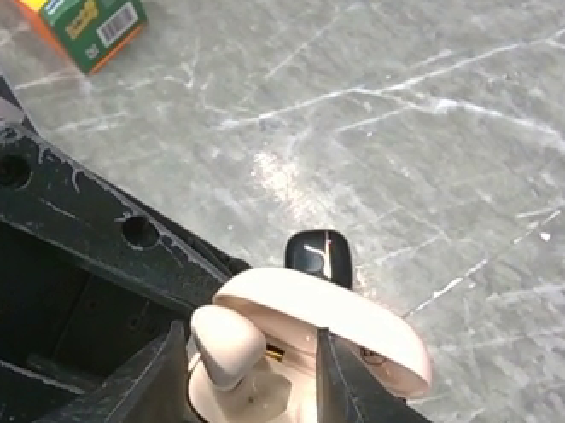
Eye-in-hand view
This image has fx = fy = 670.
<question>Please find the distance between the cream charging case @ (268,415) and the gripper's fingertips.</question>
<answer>roughly 2.1 cm</answer>
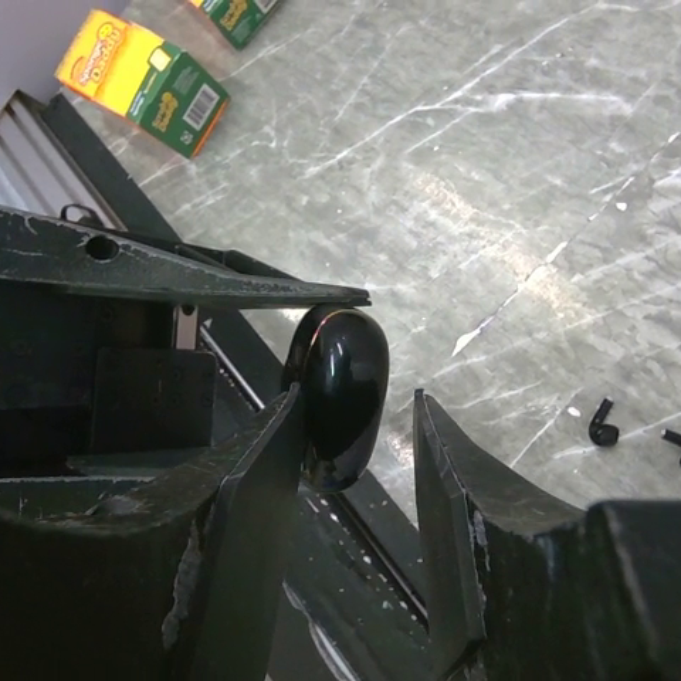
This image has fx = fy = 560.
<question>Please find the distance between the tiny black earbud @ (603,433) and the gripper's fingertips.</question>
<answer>roughly 25.1 cm</answer>
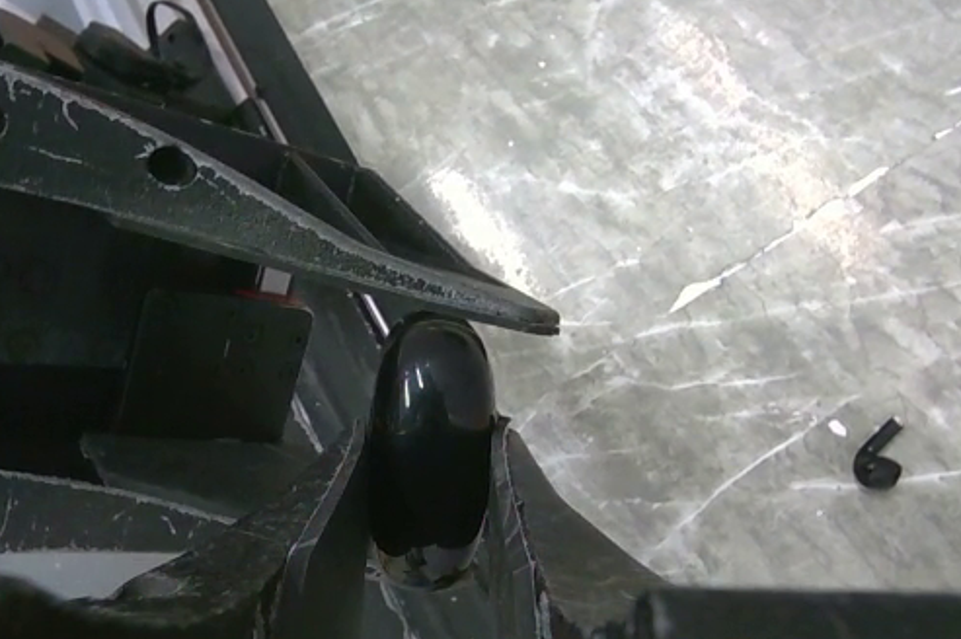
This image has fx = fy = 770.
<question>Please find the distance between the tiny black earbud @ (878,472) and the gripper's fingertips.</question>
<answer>roughly 24.9 cm</answer>
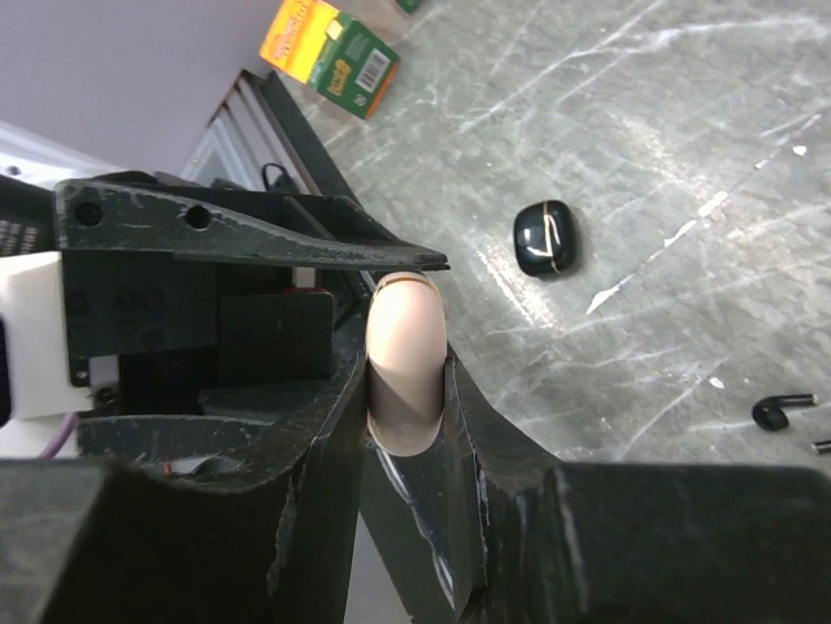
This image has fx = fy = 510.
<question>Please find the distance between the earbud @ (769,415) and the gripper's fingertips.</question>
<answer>roughly 23.6 cm</answer>
